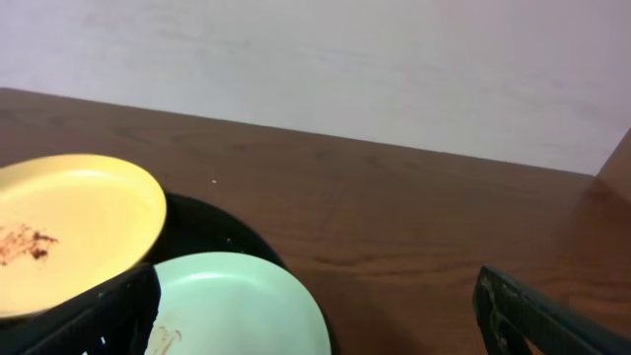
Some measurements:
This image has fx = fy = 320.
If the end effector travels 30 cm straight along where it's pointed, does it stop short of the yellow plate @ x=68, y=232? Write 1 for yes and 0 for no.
0
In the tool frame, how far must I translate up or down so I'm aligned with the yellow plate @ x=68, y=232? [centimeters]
down by 9.9 cm
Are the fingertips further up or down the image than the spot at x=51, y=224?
down
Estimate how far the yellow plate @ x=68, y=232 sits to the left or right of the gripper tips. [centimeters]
left by 22.9 cm
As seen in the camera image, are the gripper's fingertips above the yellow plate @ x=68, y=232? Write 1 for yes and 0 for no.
0
